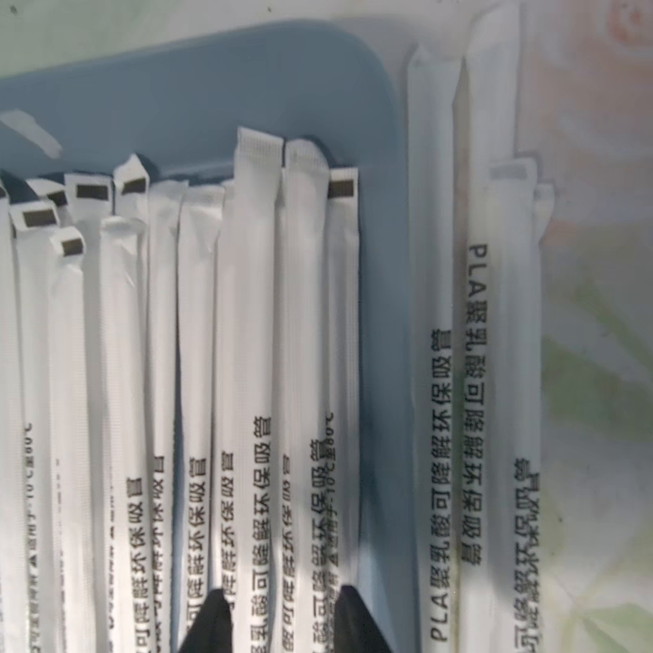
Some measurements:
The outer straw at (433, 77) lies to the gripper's right.
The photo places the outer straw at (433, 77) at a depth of 0.13 metres.
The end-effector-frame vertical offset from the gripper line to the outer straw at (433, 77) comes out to 0.11 metres up.
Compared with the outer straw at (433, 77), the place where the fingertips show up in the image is lower.
